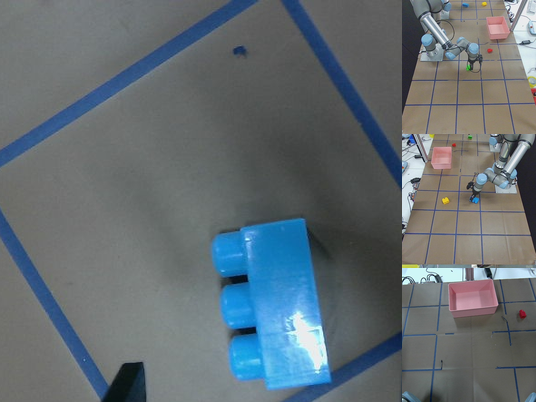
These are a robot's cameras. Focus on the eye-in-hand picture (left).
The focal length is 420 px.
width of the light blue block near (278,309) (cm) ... 6
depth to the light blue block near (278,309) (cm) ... 23
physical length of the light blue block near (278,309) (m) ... 0.09
